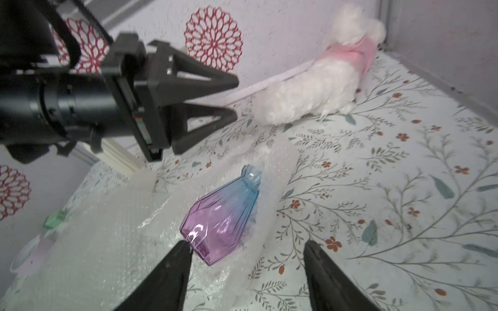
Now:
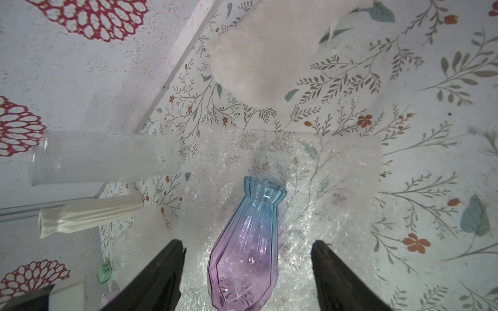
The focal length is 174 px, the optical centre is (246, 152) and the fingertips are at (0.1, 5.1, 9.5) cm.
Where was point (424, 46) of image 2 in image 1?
[366, 140]
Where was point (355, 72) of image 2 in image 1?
[330, 140]
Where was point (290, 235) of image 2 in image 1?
[253, 221]
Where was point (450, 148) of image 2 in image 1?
[366, 191]
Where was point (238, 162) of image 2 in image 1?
[238, 164]
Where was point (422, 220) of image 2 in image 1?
[341, 229]
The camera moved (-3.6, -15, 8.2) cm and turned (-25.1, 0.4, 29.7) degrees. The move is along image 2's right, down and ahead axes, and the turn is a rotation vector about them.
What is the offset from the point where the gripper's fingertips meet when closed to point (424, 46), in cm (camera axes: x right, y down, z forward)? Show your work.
In image 1: (366, 140)
Lens distortion: small
With the camera's turn undone = (366, 140) rotated by (25.1, -0.4, -29.7) degrees = (343, -18)
Shift in x = 343 - 424 = -81 px
Pixels from centre = 343 - 246 = 97 px
Depth = (focal length * move right - pixels from centre * move ahead) / shift = (174 * (-3.6) - 97 * 8.2) / (-81) = (-626.4 - 795.4) / (-81) = -1421.8 / (-81) = 17.6 cm
Right of the camera ≈ 18.1 cm
Down from the camera ≈ -10.1 cm
From the fingertips = (right, down, depth) - fingertips = (18.1, -10.1, 17.6) - (0.1, 5.1, 9.5) = (18.0, -15.2, 8.1) cm
Between the fingers? no
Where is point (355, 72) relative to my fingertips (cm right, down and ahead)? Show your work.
In image 1: (330, 140)
Lens distortion: small
With the camera's turn undone = (330, 140) rotated by (25.1, -0.4, -29.7) degrees = (303, 7)
Shift in y = 7 - 72 = -65 px
Pixels from centre = 7 - 152 = -145 px
Depth = (focal length * move down - pixels from centre * move ahead) / shift = (174 * (-15) - (-145) * 8.2) / (-65) = (-2610 - (-1189)) / (-65) = -1421 / (-65) = 21.9 cm
Right of the camera ≈ 13.8 cm
Down from the camera ≈ -9.3 cm
From the fingertips = (right, down, depth) - fingertips = (13.8, -9.3, 21.9) - (0.1, 5.1, 9.5) = (13.7, -14.4, 12.4) cm
Between the fingers? no
